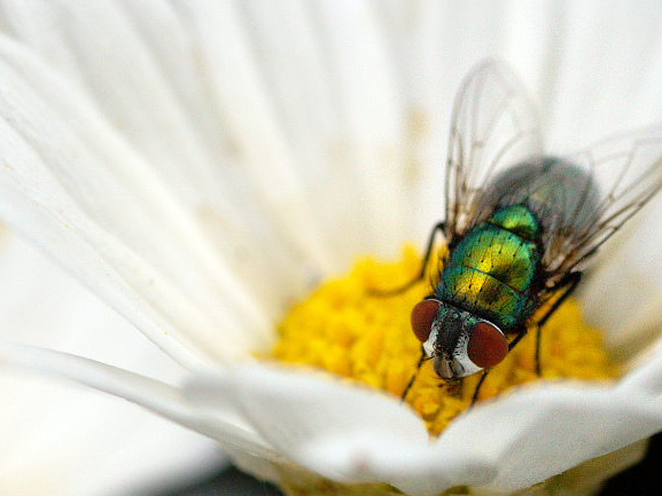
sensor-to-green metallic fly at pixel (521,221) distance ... 2.3 inches
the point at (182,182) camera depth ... 2.3 inches
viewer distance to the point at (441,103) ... 2.6 inches
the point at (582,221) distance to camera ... 2.3 inches
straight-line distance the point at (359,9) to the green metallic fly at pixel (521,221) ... 0.4 inches
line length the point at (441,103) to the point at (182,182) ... 0.4 inches
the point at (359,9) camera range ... 2.5 inches
